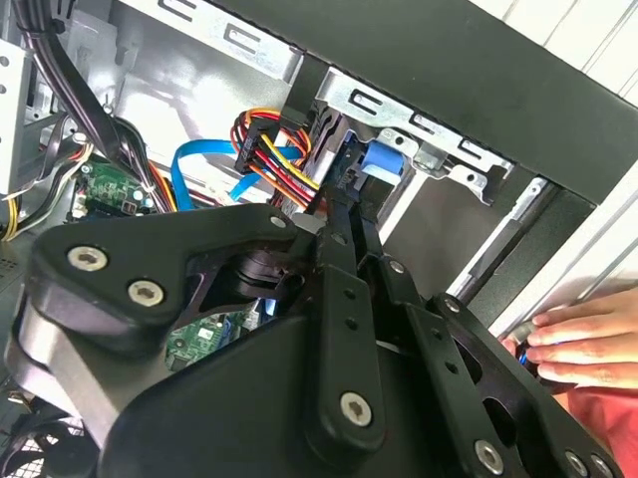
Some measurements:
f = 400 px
Query: How far does the camera sit from pixel (507,98) in millimetres?
Result: About 138 mm
Query: hey which is further back, pixel (337,115) or pixel (195,182)
Result: Pixel (195,182)
Query: how far between pixel (195,182) and pixel (337,115)
Answer in millimetres.
Result: About 172 mm
Query: If I'm looking through this camera, how far away is pixel (471,174) in millimetres?
Result: About 167 mm
Query: Tell me the distance between pixel (278,413) and pixel (49,393). Answer in millimetres.
Result: About 46 mm
Query: Camera-to-pixel (514,89) range in millimetres?
Result: About 137 mm
Query: How much distance lies between pixel (471,174) and pixel (514,89), point to point in millimetres?
Result: About 40 mm
Query: How far is pixel (278,413) from where the picture was taken in millimetres?
Result: About 64 mm
